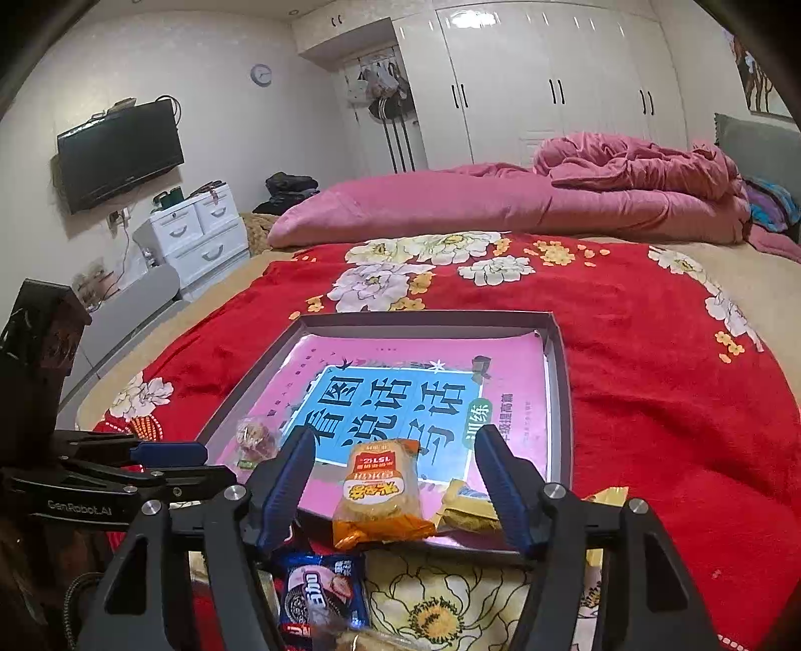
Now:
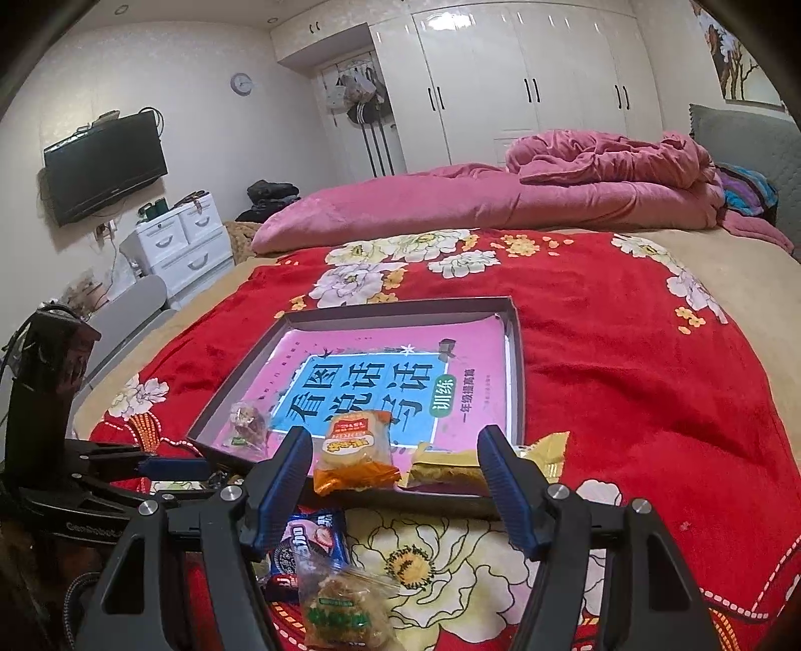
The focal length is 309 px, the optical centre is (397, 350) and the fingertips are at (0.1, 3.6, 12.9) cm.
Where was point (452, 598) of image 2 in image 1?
out of view
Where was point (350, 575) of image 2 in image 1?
[371, 638]
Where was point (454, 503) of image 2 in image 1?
[492, 557]
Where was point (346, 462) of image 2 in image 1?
[372, 513]
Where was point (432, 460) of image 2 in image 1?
[470, 509]
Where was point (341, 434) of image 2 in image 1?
[365, 472]
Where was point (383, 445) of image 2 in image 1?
[411, 486]
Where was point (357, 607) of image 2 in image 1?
out of view
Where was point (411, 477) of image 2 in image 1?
[442, 522]
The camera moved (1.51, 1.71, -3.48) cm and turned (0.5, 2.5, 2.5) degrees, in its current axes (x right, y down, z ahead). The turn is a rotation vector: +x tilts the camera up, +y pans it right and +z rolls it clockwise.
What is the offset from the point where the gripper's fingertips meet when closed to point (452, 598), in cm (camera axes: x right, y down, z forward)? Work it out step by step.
In image 1: out of view, so can't triangulate
Depth by eye ~ 13.1 cm
Right of the camera ~ 3.1 cm
Down from the camera ~ 14.0 cm
From the fingertips = (right, down, depth) - fingertips = (3.1, 14.0, 13.1) - (0.1, 3.6, 12.9) = (3.0, 10.4, 0.2) cm
Between the fingers? no
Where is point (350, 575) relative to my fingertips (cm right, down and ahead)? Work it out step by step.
In image 1: (371, 638)
Lens distortion: too large to triangulate
Depth by eye ~ 13.1 cm
Right of the camera ~ -2.5 cm
Down from the camera ~ 12.0 cm
From the fingertips = (right, down, depth) - fingertips = (-2.5, 12.0, 13.1) - (0.1, 3.6, 12.9) = (-2.6, 8.4, 0.2) cm
Between the fingers? no
